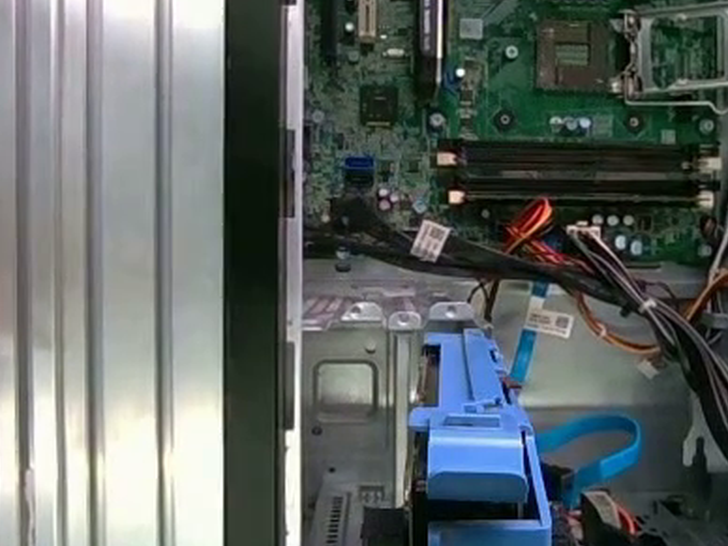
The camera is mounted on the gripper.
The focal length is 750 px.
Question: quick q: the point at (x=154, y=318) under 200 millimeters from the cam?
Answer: no

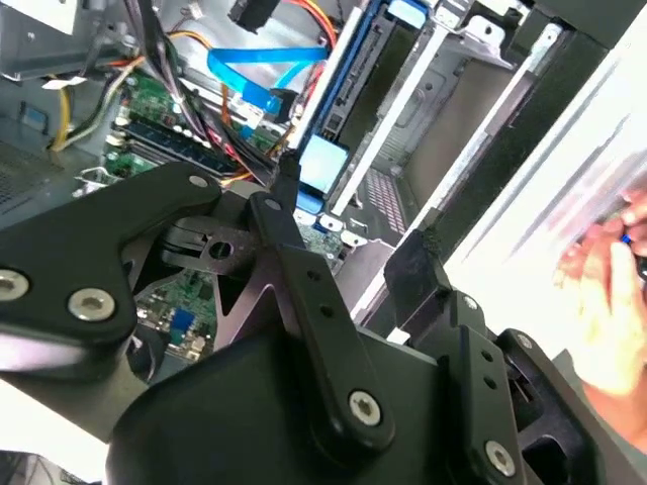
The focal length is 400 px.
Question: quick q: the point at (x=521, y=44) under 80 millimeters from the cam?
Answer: no

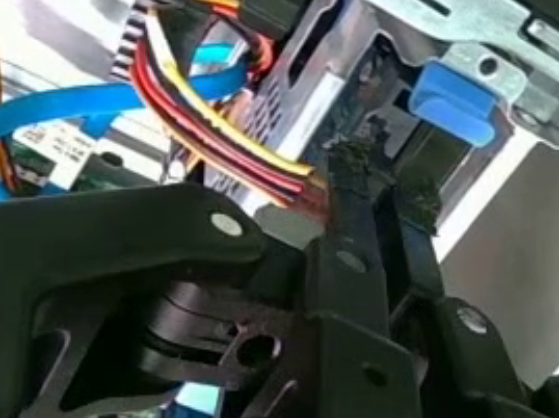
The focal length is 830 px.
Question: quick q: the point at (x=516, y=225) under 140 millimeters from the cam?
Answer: no

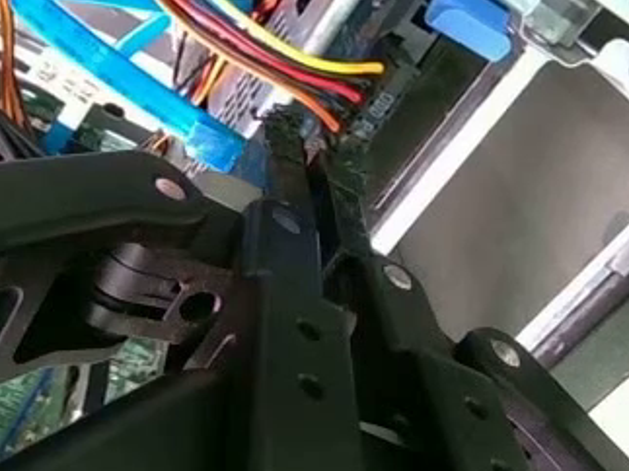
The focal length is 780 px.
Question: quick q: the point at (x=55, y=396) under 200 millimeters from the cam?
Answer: no

